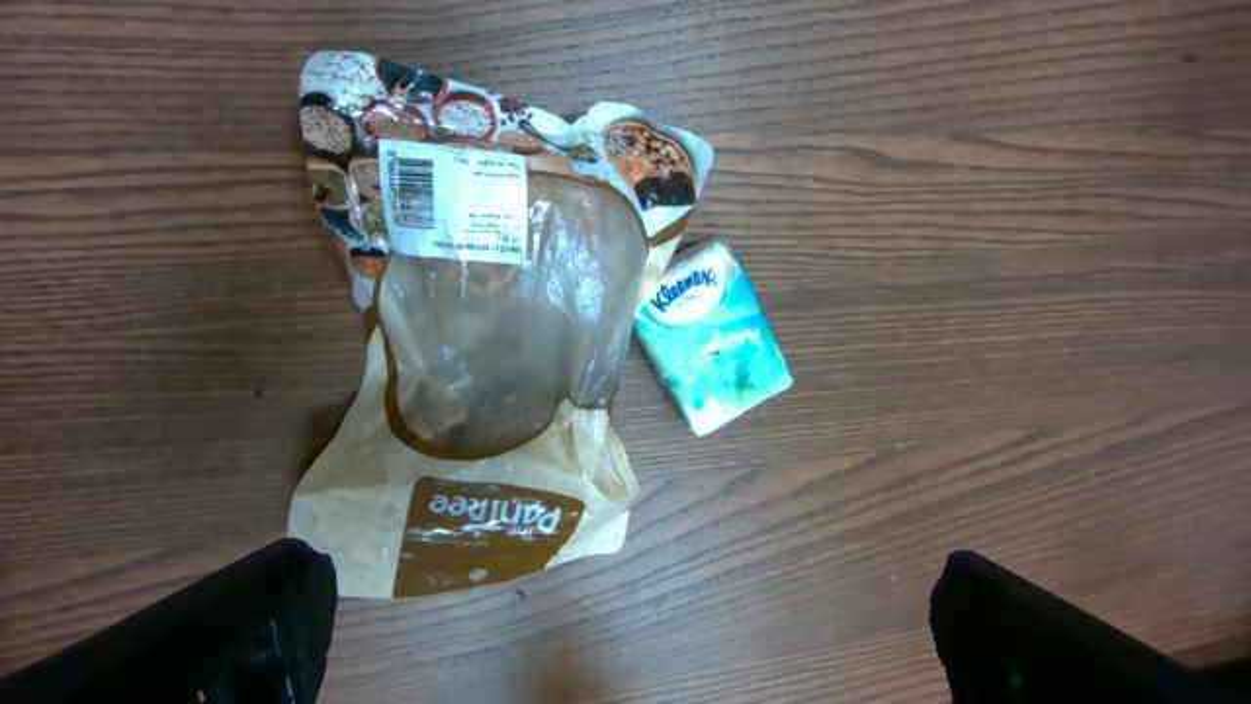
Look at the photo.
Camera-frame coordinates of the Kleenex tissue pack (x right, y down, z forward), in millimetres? (31, -12, 273)
